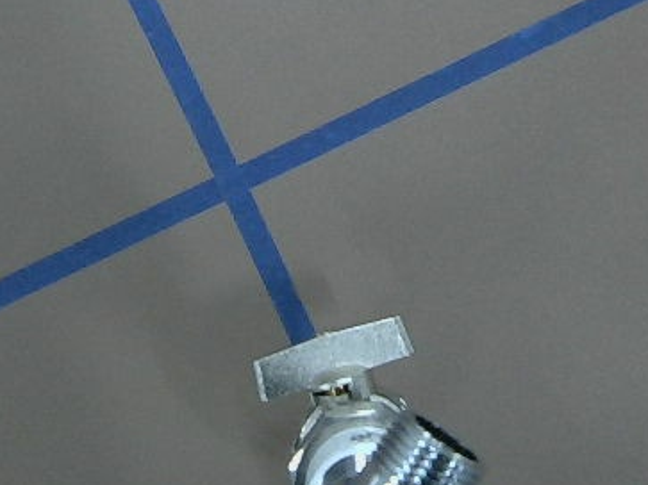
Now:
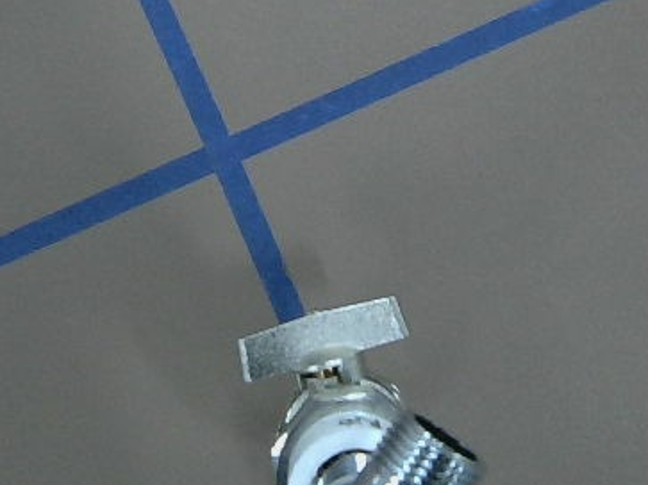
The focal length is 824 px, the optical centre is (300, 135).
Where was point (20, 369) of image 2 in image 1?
[45, 396]
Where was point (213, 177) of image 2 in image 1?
[223, 205]
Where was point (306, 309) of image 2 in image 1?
[316, 330]
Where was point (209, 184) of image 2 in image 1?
[220, 212]
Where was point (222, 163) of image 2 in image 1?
[231, 191]
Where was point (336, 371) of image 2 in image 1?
[347, 389]
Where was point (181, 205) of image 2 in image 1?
[193, 234]
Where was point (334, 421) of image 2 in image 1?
[347, 437]
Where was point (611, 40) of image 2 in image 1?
[599, 62]
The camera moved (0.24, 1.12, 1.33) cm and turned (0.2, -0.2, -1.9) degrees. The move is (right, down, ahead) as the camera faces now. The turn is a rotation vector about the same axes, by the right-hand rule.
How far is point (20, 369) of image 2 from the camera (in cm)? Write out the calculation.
Match in image 1: (45, 396)
Lens distortion: small
Without the rotation = (45, 396) rotated by (-0.2, 0.2, 1.9) degrees = (39, 390)
Parallax in y = 390 - 369 = 21 px
Pixels from centre = 390 - 135 = 255 px
Depth = (focal length * move down - pixels from centre * move ahead) / parallax = (824 * 1.12 - 255 * 1.33) / 21 = (922.88 - 339.15) / 21 = 583.73 / 21 = 27.8 cm
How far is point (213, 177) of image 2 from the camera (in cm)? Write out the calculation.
Match in image 1: (223, 205)
Lens distortion: small
Without the rotation = (223, 205) rotated by (-0.2, 0.2, 1.9) degrees = (224, 205)
Parallax in y = 205 - 177 = 28 px
Pixels from centre = 205 - 135 = 70 px
Depth = (focal length * move down - pixels from centre * move ahead) / parallax = (824 * 1.12 - 70 * 1.33) / 28 = (922.88 - 93.1) / 28 = 829.78 / 28 = 29.6 cm
